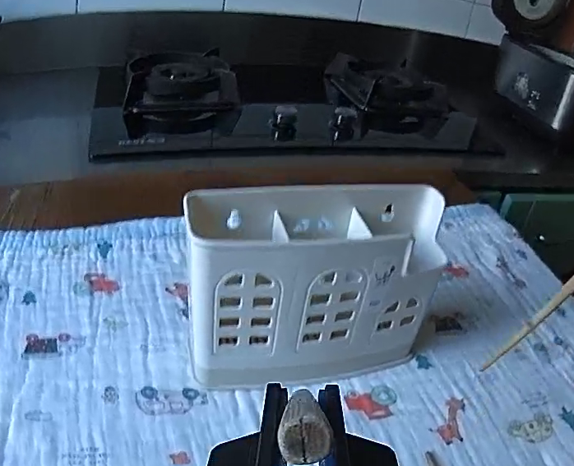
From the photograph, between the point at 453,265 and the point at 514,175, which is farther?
the point at 514,175

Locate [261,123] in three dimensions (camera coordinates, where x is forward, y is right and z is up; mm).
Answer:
(852, -43, 187)

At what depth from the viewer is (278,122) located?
82.3cm

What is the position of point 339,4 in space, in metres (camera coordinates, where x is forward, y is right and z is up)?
(1.126, 0.120, 0.550)

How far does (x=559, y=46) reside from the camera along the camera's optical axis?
1.160m

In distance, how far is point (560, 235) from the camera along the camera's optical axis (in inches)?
37.79

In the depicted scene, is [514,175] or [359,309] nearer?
[359,309]

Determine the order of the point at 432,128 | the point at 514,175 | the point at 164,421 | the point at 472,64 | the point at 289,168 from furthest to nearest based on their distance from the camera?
the point at 472,64
the point at 432,128
the point at 514,175
the point at 289,168
the point at 164,421

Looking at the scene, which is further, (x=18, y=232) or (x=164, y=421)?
(x=18, y=232)

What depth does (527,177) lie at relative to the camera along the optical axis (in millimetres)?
873

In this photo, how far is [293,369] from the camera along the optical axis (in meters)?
0.385

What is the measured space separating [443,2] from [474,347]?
3.416 feet

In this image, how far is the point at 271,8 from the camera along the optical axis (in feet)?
3.582

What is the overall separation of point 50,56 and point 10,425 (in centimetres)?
89.5

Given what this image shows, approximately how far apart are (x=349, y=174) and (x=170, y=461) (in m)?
0.505

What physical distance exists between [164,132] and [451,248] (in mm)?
464

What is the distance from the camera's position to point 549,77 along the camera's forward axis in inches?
37.12

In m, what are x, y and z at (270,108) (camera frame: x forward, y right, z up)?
(0.907, -0.031, 0.227)

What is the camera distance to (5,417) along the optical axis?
1.073ft

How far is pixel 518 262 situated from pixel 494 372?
0.204 m

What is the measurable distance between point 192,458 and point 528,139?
0.981 metres

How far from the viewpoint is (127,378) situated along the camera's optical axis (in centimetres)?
37.8

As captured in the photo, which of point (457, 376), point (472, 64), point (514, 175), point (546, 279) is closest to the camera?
point (457, 376)
